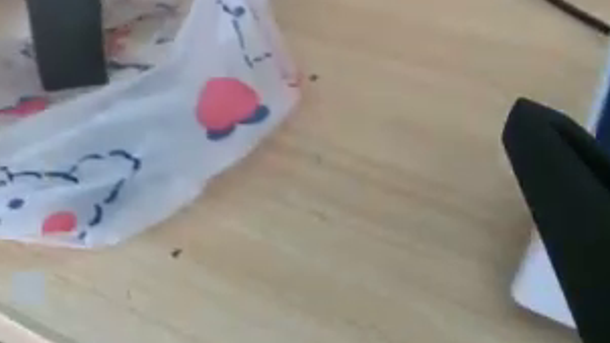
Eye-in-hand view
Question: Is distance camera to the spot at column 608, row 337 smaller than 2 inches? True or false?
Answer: False

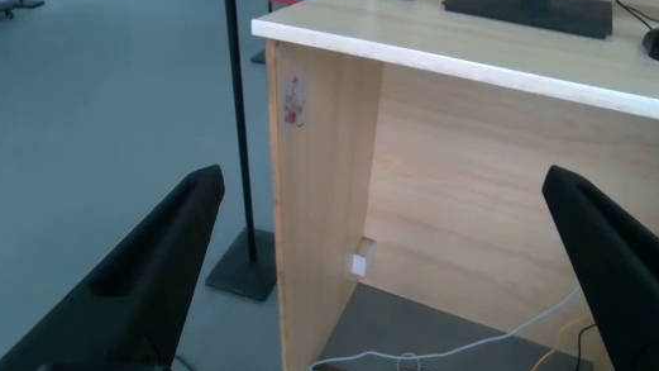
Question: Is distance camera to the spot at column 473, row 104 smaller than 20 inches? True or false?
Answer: False

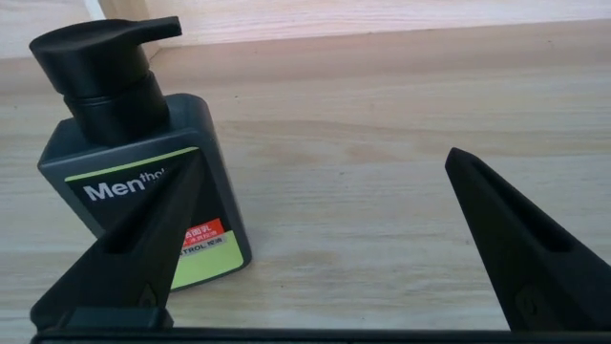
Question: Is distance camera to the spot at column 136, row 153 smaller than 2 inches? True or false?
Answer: False

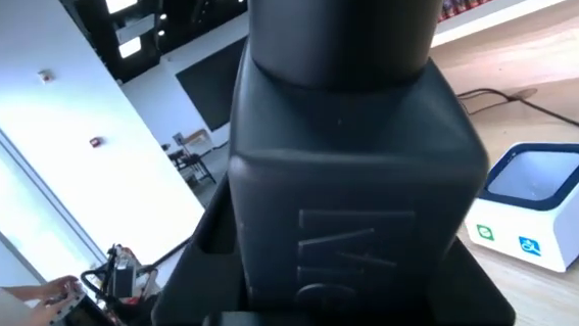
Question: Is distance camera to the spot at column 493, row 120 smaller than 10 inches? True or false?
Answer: False

